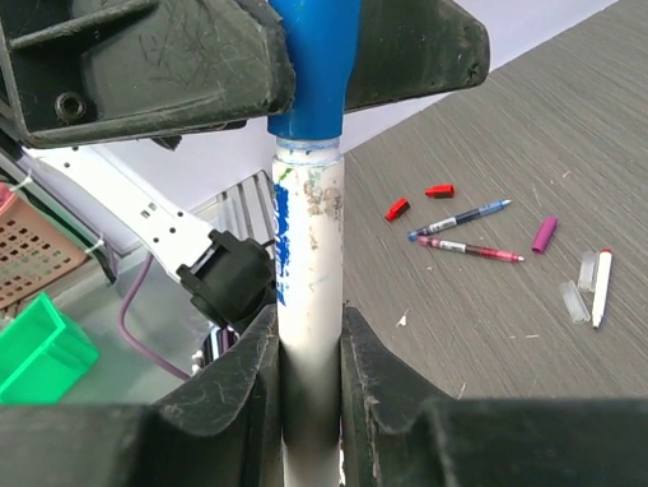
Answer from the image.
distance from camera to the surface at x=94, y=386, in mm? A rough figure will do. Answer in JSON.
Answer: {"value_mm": 670}
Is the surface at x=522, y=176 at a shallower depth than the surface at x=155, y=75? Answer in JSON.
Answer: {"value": false}
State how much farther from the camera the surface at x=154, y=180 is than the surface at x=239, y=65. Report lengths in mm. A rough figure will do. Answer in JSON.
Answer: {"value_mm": 700}
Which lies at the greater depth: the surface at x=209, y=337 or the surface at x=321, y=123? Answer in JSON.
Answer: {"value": "surface at x=209, y=337"}
